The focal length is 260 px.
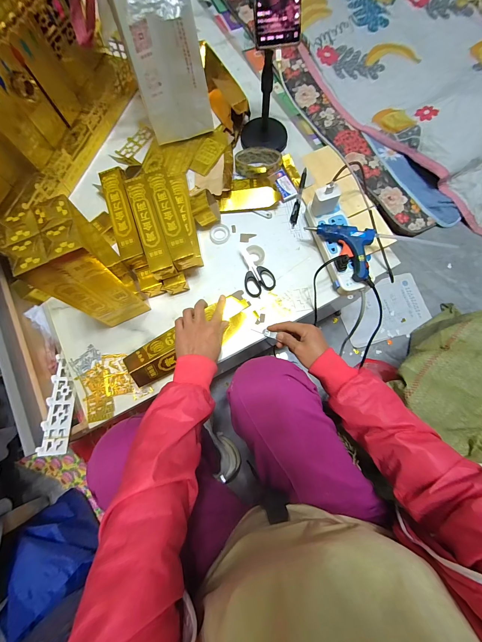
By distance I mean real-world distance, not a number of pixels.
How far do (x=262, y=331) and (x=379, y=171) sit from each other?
2.788 feet

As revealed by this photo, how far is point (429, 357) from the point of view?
52.5 cm

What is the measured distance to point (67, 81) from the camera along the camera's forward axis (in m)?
0.598

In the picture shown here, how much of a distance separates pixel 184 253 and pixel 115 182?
0.205 m

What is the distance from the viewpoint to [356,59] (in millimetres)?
1063

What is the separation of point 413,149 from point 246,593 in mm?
1239

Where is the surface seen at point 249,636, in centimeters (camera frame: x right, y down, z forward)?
(0.6, 23.2, 19.2)

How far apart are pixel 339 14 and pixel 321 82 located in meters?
0.349

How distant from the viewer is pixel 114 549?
0.811 ft

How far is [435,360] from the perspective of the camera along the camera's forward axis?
0.520 metres

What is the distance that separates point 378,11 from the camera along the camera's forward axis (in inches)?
43.41

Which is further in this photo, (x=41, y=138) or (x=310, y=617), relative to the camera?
(x=41, y=138)

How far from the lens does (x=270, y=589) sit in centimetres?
21.8

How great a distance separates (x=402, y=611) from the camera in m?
0.188

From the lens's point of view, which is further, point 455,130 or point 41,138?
point 455,130

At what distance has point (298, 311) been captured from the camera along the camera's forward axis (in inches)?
20.65

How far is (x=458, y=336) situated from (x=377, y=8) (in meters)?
1.481

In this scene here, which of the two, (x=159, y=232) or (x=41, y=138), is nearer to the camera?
(x=159, y=232)

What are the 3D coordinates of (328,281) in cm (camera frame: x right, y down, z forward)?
(17.8, -8.1, 53.3)

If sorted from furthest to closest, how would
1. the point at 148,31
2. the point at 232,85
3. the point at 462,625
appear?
the point at 232,85 > the point at 148,31 > the point at 462,625

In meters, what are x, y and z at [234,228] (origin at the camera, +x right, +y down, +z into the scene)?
(-0.014, -0.202, 0.572)

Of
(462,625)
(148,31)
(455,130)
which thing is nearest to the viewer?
(462,625)

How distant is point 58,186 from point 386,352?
1.007 m
